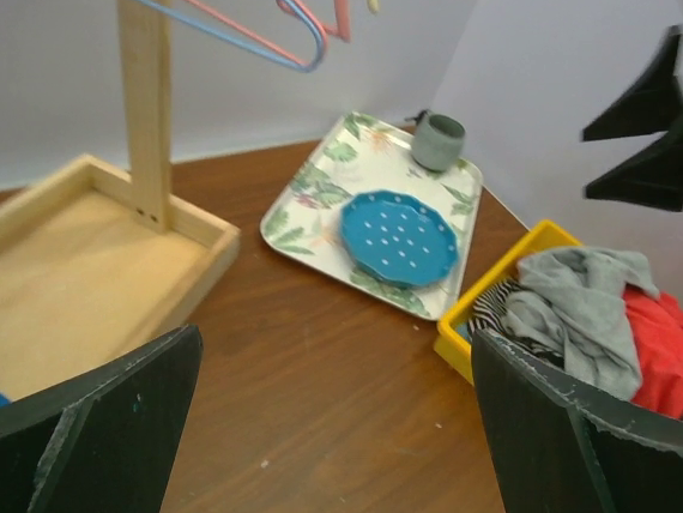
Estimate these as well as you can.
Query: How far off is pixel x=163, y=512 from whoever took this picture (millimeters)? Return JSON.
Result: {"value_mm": 431}
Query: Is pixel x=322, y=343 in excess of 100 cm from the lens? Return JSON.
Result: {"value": false}
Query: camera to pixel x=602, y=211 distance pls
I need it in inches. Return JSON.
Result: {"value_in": 32.5}
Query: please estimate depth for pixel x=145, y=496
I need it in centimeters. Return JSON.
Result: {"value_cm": 11.1}
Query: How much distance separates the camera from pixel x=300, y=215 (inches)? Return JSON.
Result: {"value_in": 28.9}
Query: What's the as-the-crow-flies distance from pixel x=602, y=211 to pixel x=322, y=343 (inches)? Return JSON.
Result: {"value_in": 22.9}
